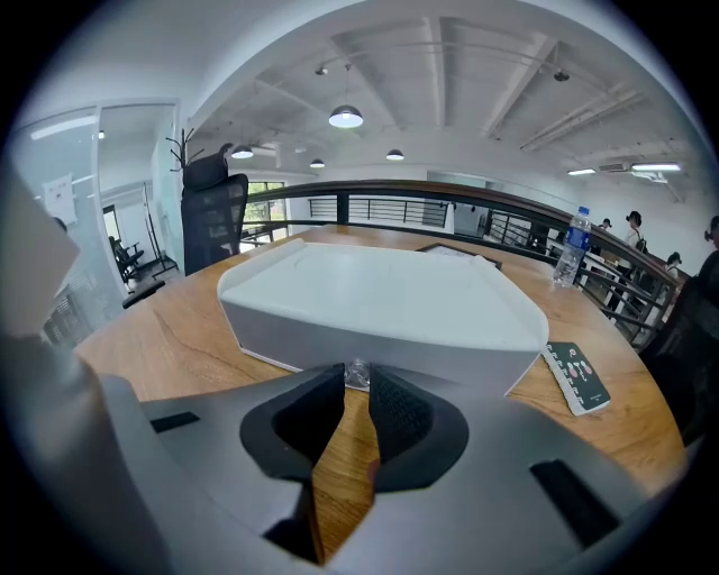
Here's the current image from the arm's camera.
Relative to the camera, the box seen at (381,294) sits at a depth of 4.9 in.
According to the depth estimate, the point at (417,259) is 6.3 in from the camera.
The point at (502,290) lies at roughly 4.9 in from the camera.
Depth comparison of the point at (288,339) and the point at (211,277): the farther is the point at (211,277).
